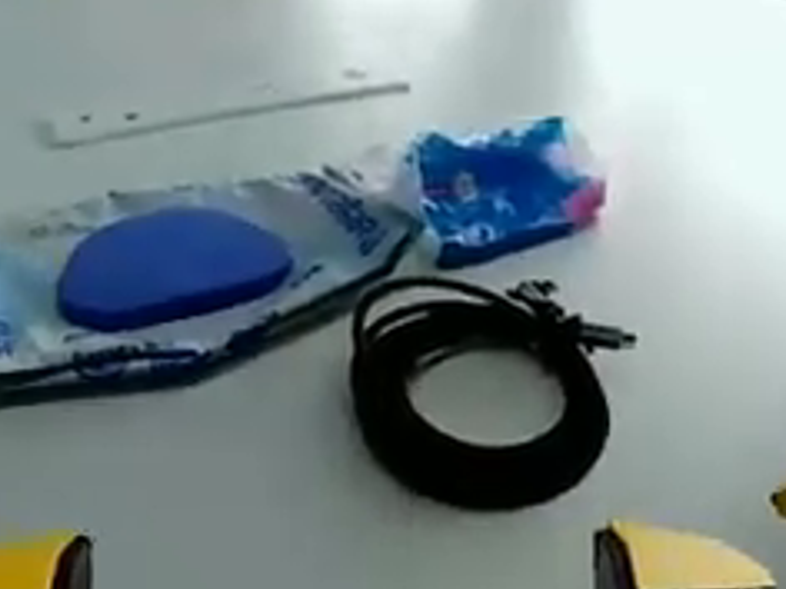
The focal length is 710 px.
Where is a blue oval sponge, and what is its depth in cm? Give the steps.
Position in the image: (168, 264)
Edge pixels: (58, 289), (279, 239)
Span in the image = sqrt((279 - 58)^2 + (289 - 239)^2) = 227 px
Real span ≈ 10.7 cm
Distance from the camera = focal length * real span / span in the image = 710 * 10.7 / 227 = 33.5 cm
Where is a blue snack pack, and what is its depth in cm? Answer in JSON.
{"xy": [514, 188], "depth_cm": 40.8}
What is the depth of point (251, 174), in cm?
43.2
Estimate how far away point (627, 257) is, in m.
0.37
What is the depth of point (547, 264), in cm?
35.9
